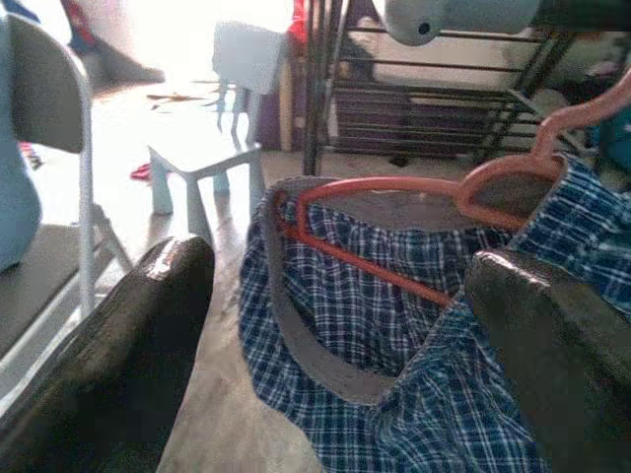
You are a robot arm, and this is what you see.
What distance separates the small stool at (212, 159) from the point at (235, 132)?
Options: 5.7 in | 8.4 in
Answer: 5.7 in
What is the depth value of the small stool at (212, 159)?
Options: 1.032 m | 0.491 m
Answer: 1.032 m
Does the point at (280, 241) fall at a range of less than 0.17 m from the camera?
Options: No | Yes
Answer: No
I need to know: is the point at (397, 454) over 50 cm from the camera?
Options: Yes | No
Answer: No
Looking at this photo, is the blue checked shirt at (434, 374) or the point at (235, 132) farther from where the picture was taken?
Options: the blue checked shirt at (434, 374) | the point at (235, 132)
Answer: the point at (235, 132)
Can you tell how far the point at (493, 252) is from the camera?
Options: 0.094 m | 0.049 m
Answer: 0.094 m
